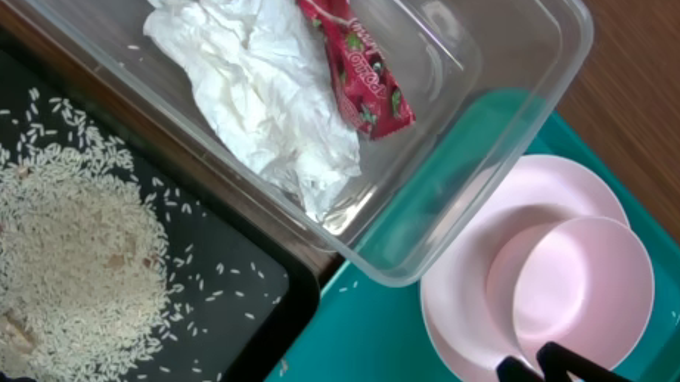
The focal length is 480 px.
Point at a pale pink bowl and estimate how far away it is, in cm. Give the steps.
Position in the image: (571, 276)
Opposite edges: (486, 287), (652, 294)
Apparent size = √((652 − 486)² + (294 − 287)²) = 166 px
True size ≈ 12.3 cm
Distance from the camera = focal length × true size / apparent size = 480 × 12.3 / 166 = 35.6 cm
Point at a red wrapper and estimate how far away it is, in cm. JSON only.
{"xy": [378, 114], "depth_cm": 28.8}
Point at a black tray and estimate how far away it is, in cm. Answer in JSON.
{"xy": [236, 353], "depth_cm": 34.2}
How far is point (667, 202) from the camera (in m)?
0.409
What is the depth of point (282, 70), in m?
0.296
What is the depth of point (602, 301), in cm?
38.1
